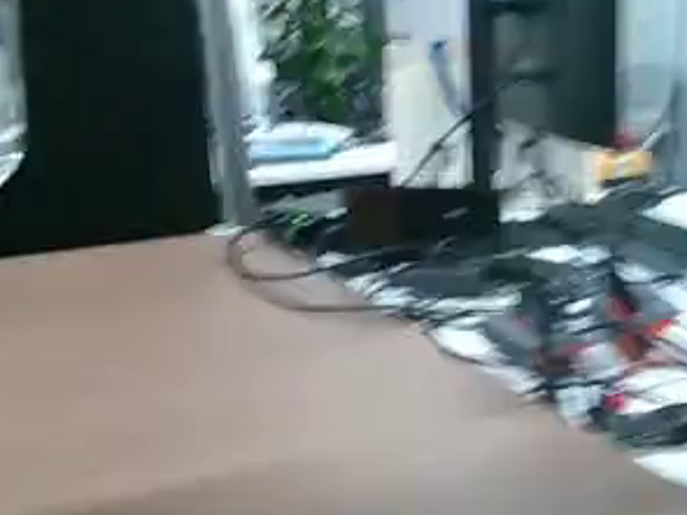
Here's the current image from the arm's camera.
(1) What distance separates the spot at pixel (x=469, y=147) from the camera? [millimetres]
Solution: Maybe 1259 millimetres.
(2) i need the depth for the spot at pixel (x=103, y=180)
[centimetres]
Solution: 134.9 centimetres, roughly.
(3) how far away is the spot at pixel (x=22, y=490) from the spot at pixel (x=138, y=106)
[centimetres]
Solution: I get 85.4 centimetres.
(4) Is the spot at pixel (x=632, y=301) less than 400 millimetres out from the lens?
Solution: No.
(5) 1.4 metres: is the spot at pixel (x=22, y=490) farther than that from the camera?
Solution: No.
